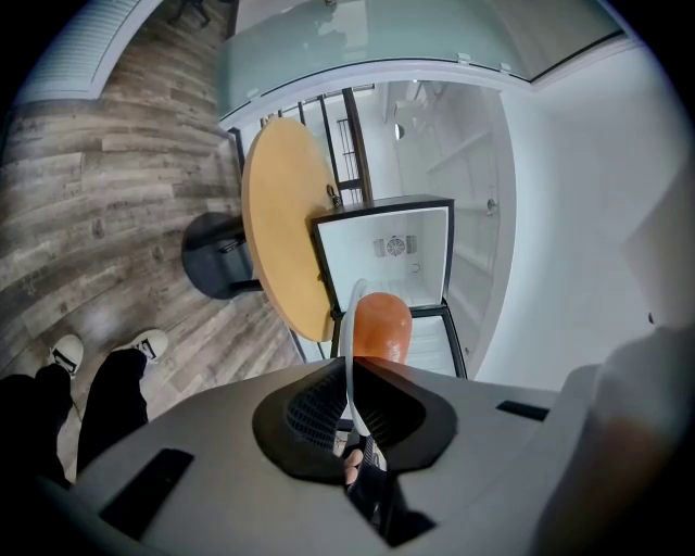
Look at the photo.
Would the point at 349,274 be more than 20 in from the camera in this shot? Yes
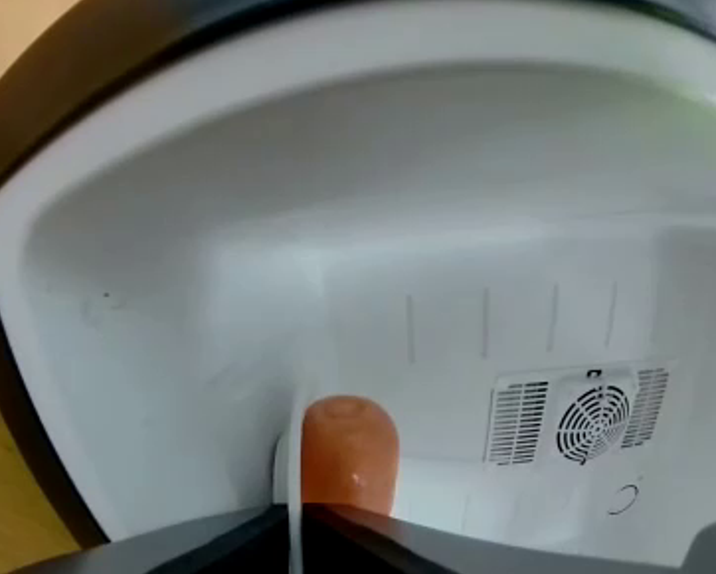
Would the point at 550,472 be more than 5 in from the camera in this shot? Yes
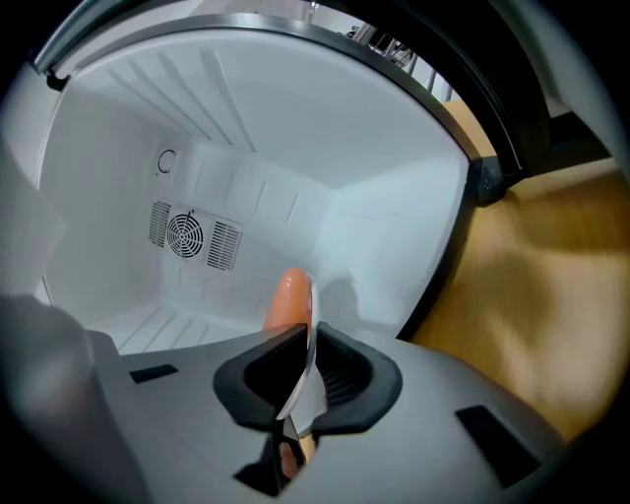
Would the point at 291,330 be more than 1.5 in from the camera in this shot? Yes
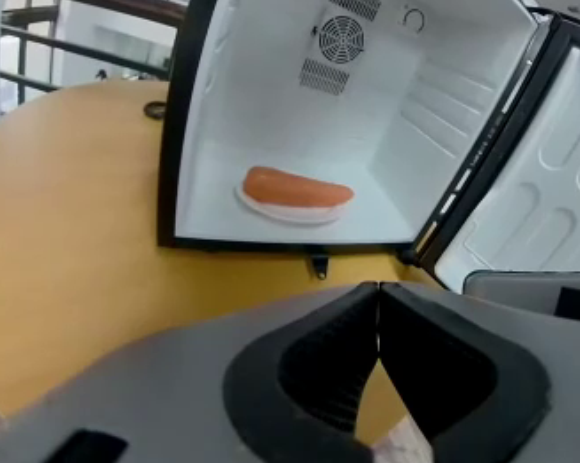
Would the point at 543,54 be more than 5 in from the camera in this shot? Yes
